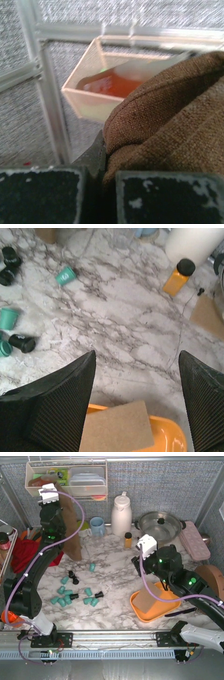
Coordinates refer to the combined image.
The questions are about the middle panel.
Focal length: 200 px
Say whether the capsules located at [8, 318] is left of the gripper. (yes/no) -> yes
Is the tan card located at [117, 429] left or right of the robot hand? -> left
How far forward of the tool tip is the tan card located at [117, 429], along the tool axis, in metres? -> roughly 0.011 m
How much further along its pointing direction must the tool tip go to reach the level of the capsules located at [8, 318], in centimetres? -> roughly 19.8 cm
